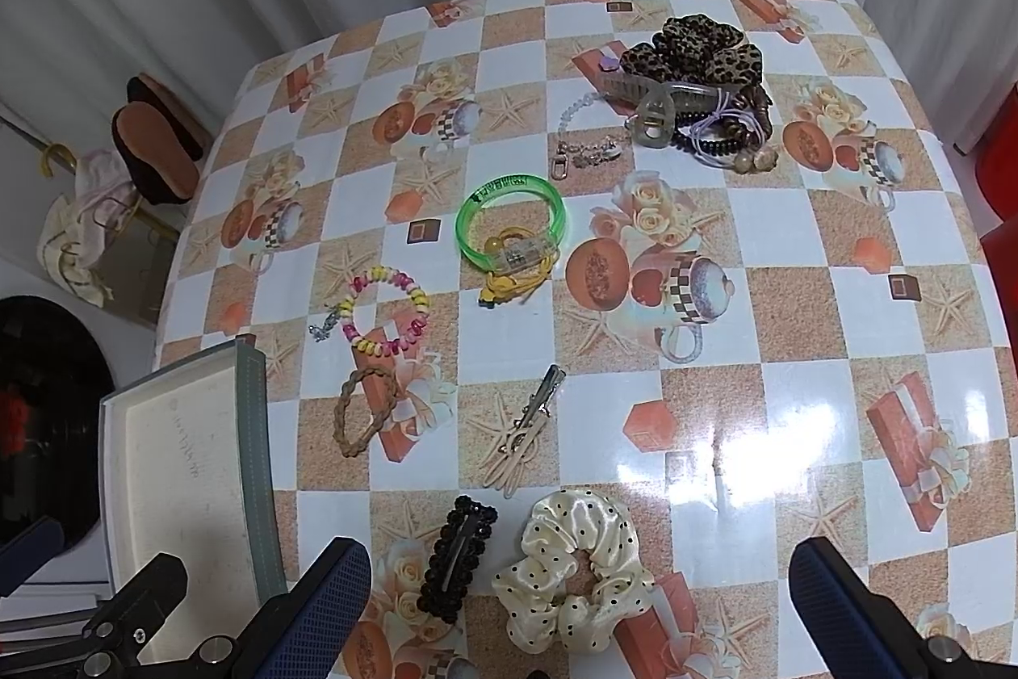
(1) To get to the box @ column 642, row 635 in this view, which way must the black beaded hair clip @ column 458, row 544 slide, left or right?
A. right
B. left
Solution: A
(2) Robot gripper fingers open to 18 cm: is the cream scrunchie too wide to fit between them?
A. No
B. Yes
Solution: A
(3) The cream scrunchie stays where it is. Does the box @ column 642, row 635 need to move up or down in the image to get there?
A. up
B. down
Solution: A
